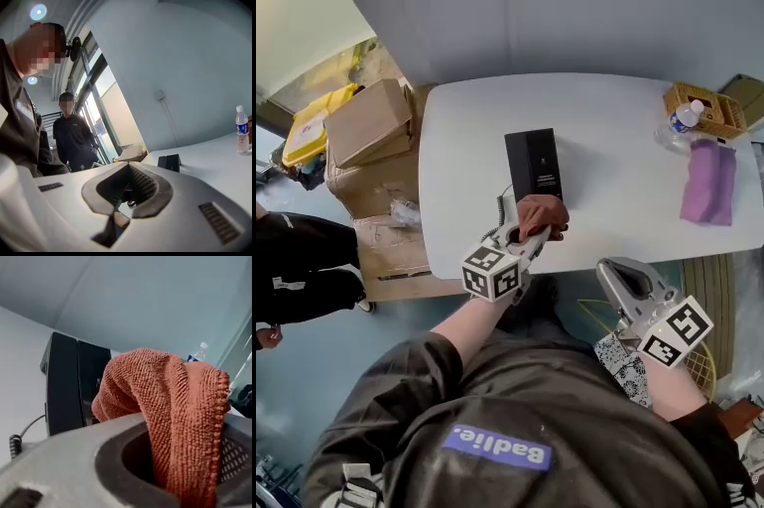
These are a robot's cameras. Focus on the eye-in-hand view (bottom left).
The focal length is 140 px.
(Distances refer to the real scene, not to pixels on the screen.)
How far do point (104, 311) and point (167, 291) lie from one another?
0.355 meters

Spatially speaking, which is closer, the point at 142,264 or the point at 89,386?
the point at 89,386

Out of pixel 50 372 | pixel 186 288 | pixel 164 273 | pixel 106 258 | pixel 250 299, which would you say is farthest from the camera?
pixel 250 299

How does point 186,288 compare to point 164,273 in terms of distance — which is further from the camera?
point 186,288

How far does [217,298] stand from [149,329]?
2.222 feet

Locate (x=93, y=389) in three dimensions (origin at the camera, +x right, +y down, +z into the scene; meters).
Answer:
(-0.051, 0.012, 0.240)

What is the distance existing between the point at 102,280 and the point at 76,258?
0.433 ft

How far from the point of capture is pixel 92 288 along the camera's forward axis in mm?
505

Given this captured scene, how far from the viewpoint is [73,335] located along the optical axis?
61.9cm

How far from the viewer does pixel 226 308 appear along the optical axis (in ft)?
3.175

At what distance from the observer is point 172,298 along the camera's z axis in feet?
2.225

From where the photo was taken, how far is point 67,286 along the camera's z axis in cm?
46.8

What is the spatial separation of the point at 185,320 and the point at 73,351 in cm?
85.1

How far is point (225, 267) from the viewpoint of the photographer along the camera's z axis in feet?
2.050

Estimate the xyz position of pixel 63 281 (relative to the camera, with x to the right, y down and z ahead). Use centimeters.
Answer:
(-25.2, -33.4, 44.8)

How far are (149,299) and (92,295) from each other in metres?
0.286

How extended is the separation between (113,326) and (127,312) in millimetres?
93

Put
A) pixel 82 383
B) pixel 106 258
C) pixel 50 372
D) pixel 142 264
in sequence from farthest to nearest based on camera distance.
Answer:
pixel 142 264
pixel 106 258
pixel 82 383
pixel 50 372

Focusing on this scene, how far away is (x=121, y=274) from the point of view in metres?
0.500

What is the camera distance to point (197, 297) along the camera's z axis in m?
0.738

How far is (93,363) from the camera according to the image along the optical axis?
0.869 feet

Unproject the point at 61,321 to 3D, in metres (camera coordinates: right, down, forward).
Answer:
(-0.268, -0.220, 0.555)

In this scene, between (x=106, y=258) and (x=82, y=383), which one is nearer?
(x=82, y=383)
